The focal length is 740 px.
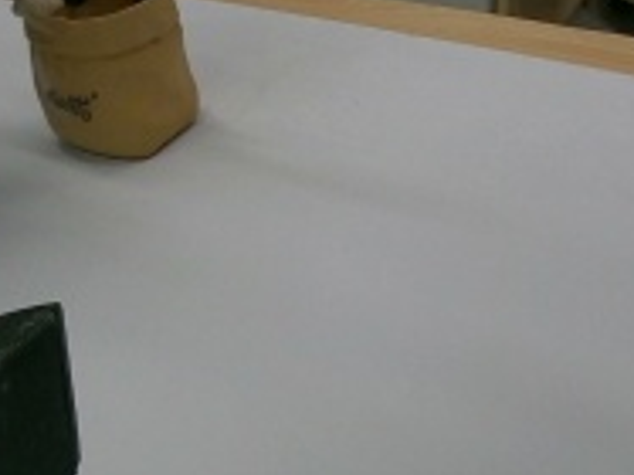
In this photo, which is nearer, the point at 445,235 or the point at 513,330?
the point at 513,330

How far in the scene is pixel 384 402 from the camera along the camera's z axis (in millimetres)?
251

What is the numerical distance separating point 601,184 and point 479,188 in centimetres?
5.6

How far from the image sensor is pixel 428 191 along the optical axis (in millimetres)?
345

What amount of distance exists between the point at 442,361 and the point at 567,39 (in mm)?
326

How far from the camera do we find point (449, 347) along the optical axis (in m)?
0.267

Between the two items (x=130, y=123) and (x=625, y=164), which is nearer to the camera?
(x=625, y=164)

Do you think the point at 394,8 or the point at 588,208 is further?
the point at 394,8

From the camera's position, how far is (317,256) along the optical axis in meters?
0.316

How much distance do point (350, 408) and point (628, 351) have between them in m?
0.101

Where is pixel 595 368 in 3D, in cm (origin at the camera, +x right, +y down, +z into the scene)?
(9.8, 4.6, 25.2)

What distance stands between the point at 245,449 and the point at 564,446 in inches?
4.06

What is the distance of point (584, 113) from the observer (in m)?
0.387

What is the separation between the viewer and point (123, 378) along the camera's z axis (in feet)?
0.894

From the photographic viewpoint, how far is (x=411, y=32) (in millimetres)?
532

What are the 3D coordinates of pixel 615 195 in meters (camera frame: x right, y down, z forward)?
(0.135, -0.019, 0.329)

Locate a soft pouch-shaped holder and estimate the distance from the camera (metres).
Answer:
(110,69), 0.361 metres

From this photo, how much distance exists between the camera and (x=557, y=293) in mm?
284
